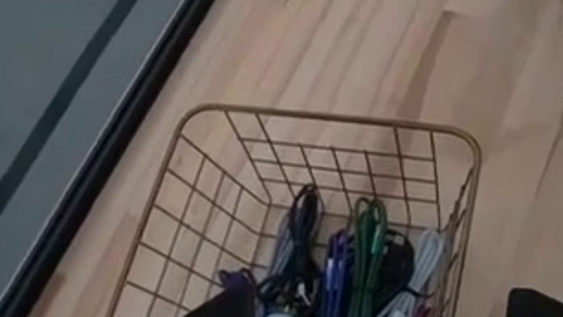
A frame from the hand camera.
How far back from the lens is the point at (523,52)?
536 millimeters
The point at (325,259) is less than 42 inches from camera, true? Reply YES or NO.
YES
